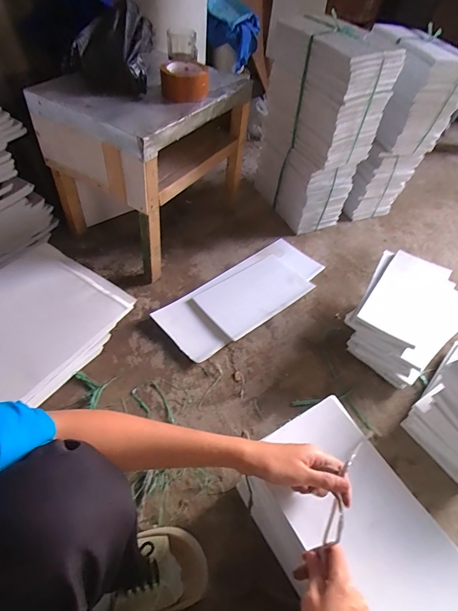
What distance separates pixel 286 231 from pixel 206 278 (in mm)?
324

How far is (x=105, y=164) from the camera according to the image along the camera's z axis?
0.719 metres

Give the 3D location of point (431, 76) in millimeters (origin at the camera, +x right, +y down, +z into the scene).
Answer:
(487, -553, 836)

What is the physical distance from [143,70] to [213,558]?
0.940 metres

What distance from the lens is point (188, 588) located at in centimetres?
50.9

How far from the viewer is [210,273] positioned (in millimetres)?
942

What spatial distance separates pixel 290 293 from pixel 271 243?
23.5cm

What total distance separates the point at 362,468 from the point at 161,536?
33.3 cm

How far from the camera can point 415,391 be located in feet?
2.531

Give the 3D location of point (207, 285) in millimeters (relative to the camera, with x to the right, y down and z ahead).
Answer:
(-56, -53, 906)

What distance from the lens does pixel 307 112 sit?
35.19 inches

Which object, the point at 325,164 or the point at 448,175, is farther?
the point at 448,175

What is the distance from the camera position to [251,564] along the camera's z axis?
543 millimetres

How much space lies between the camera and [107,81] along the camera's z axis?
2.475 ft

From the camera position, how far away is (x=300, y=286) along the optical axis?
0.892 metres

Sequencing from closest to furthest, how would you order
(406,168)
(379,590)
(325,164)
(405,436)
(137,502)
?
1. (379,590)
2. (137,502)
3. (405,436)
4. (325,164)
5. (406,168)

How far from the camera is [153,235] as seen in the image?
2.623 feet

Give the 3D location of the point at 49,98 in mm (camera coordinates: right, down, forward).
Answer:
(-380, -437, 733)

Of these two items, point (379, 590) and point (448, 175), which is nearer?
point (379, 590)

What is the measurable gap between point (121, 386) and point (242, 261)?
46.4cm

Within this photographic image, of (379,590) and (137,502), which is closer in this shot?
(379,590)

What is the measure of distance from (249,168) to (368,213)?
47.6cm

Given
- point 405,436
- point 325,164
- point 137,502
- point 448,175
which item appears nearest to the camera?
point 137,502
